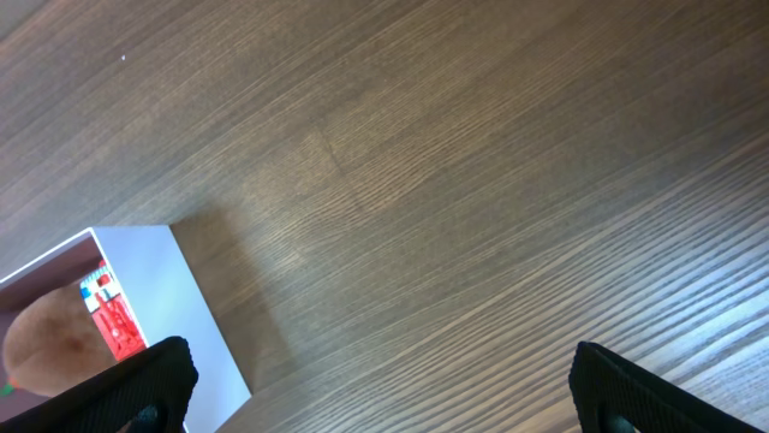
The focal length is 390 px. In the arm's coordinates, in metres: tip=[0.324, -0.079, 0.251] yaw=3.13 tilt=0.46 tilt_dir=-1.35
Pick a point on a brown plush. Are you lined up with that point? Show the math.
Brown plush: at (57, 354)
Spot straight below the gripper: (415, 259)
Gap right in the image ≈ -0.293 m
Gap up in the image ≈ -0.078 m
Image right, in the arm's axes = (cos(yaw), sin(yaw)) = (cos(3.13), sin(3.13)) = (-1.000, 0.012)
Image up, in the arm's axes = (-sin(yaw), cos(yaw)) = (-0.012, -1.000)
Move = gap right × image right + gap up × image up = -0.293 × (-1.000, 0.012) + (-0.078) × (-0.012, -1.000) = (0.294, 0.074) m
New position = tip + move = (0.324, -0.079) + (0.294, 0.074) = (0.618, -0.005) m
Length of the move = √(0.294² + 0.074²) = 0.303 m
Lined up (within 0.02 m)? 0.303 ≥ 0.02, so no
